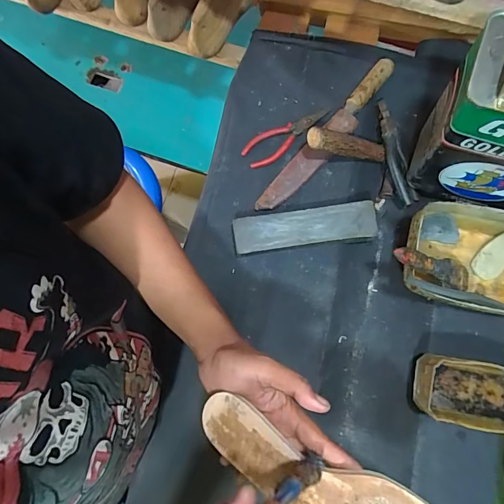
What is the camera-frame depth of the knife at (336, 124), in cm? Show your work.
Edges: (394, 64), (265, 210)
Actual size across the view ≈ 29.0 cm
Size in pixels = √((394 − 265)² + (210 − 64)²) = 195 px
Focal length ≈ 390 px
Distance from the camera = focal length × actual size / size in pixels = 390 × 29.0 / 195 = 58.0 cm
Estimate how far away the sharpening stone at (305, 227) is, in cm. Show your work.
Edges: (233, 237), (376, 218)
Actual size across the view ≈ 20.3 cm
Size in pixels = √((376 − 233)² + (237 − 218)²) = 144 px
Distance from the camera = focal length × actual size / size in pixels = 390 × 20.3 / 144 = 55.0 cm
